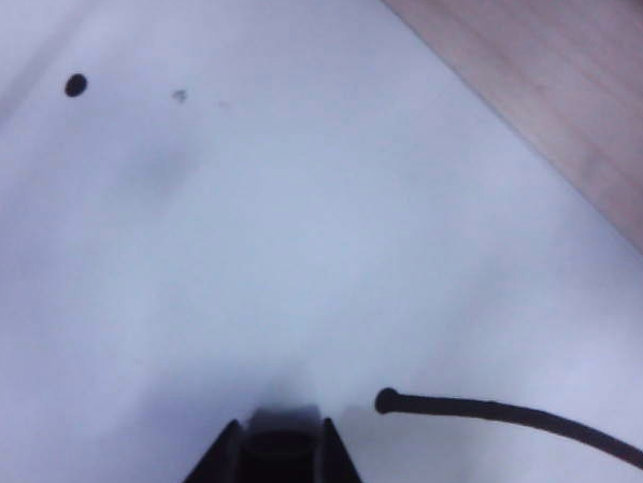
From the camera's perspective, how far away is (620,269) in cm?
11.2

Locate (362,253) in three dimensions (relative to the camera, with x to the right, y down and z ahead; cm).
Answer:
(0.9, 0.3, 11.1)

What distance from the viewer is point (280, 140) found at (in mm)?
112

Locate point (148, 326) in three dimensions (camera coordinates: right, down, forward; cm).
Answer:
(-3.8, 1.9, 11.0)

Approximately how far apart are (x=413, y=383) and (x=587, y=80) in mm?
81

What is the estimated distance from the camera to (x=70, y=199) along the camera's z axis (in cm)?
11.0

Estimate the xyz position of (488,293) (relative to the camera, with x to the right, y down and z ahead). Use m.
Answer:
(0.038, 0.012, 0.111)

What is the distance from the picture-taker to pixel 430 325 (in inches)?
4.36

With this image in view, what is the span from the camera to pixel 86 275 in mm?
110

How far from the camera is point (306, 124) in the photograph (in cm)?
11.2

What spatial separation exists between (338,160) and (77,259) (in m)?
0.062

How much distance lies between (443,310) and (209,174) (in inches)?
2.42

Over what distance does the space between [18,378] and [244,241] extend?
0.057 m

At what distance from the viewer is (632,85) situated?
0.371ft

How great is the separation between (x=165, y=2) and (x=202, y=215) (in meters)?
0.049

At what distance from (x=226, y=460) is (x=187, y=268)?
0.044 metres

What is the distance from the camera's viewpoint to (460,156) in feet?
0.368

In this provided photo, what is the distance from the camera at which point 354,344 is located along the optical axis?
110 millimetres
